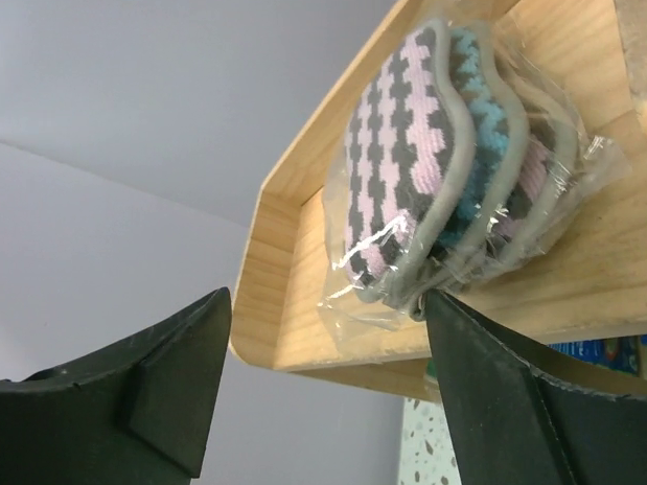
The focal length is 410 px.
Figure out whether pixel [466, 425] or pixel [361, 423] is nearer the camera. Pixel [466, 425].
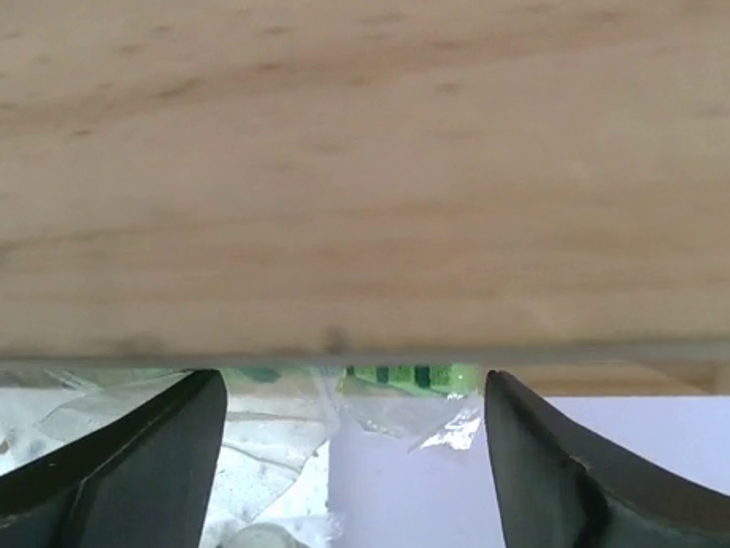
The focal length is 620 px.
Figure out whether pixel [659, 478] or pixel [281, 428] is nearer the camera. Pixel [659, 478].
